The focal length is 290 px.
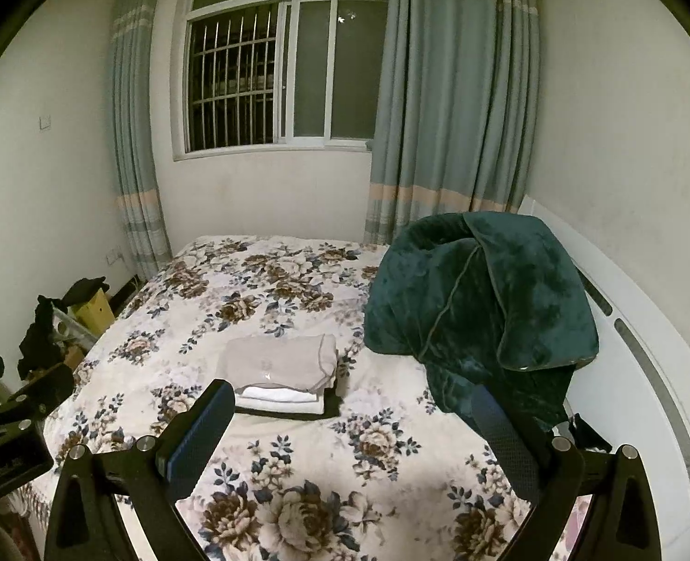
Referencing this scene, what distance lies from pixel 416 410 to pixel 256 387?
0.51m

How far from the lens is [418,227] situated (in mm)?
1172

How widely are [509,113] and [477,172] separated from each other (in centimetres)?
46.8

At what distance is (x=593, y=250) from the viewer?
87.2cm

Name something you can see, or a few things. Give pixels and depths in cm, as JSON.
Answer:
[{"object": "bulky dark green plush cover", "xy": [480, 309], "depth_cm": 92.5}, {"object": "folded beige garment", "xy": [278, 358], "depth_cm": 81.9}]

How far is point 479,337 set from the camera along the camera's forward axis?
91.5 cm

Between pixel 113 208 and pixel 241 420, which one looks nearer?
pixel 241 420

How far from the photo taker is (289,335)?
42.18 inches

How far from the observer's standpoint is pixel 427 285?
1.00 m

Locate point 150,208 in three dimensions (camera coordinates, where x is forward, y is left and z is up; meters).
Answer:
(1.856, 1.556, 0.597)

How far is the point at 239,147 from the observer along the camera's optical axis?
1787 mm

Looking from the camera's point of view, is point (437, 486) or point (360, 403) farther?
point (360, 403)

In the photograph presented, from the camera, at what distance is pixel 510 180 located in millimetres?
1553

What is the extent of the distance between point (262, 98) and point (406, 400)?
2156 mm

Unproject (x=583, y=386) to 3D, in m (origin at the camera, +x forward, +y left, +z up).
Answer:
(0.765, -0.929, -0.399)

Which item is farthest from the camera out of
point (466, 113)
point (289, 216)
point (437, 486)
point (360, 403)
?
point (289, 216)

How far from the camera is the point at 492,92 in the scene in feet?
4.20

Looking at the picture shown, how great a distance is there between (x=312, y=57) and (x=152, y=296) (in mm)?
1832
